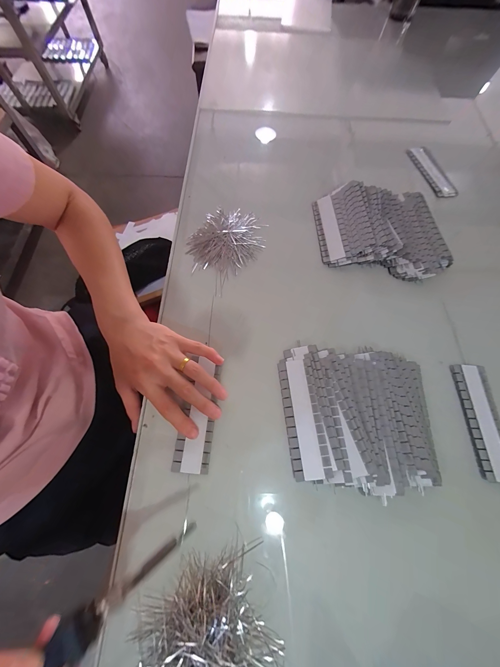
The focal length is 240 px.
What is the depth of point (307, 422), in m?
0.265
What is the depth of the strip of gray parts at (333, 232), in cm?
37.4
